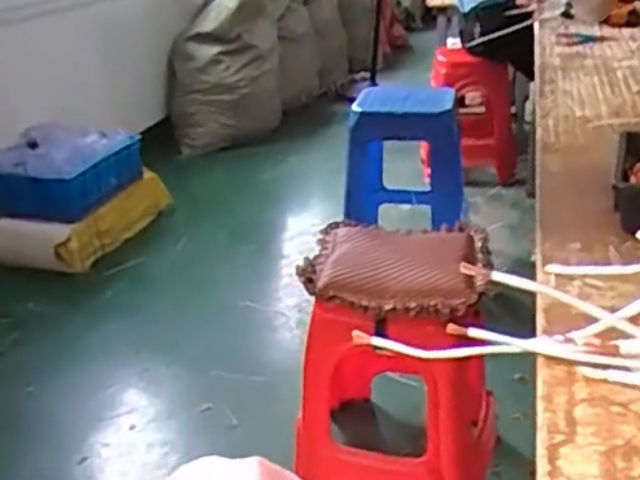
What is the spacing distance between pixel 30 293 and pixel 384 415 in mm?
1184

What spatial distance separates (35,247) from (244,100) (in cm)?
90.6

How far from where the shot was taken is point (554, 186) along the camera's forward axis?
1.035m

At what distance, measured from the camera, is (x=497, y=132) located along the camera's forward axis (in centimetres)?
254.0

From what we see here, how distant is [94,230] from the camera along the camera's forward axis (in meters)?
2.512

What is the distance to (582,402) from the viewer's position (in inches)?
23.56

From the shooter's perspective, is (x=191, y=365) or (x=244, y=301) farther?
(x=244, y=301)

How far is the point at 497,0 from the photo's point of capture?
216.1 centimetres

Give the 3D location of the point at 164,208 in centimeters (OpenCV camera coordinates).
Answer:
(-53.8, -11.0, 266.2)

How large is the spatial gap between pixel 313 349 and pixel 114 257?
1384 millimetres

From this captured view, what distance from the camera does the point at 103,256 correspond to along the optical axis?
2614 millimetres

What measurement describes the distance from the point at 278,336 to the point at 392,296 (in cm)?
67.6

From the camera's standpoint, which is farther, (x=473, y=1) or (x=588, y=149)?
(x=473, y=1)

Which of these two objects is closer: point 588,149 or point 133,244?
point 588,149

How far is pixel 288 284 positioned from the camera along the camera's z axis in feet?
7.296

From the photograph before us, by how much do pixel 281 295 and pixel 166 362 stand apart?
37.6 cm

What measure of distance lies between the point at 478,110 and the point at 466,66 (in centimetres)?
25.9

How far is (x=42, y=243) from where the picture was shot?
2299 mm

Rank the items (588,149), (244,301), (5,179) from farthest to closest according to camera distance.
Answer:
1. (5,179)
2. (244,301)
3. (588,149)

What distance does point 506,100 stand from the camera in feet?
8.547

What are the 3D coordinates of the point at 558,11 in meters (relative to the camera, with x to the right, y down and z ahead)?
(0.602, -0.577, 1.957)

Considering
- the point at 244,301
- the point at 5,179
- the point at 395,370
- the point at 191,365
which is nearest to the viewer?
the point at 395,370

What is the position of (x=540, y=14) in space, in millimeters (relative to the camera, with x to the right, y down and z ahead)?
(565, -577, 1988)
